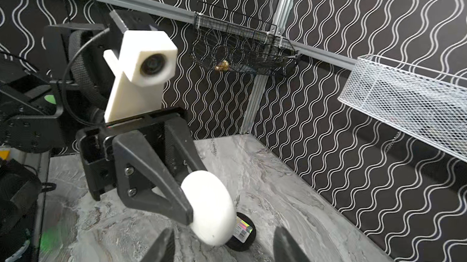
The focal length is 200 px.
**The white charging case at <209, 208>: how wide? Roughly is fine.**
roughly 1 in

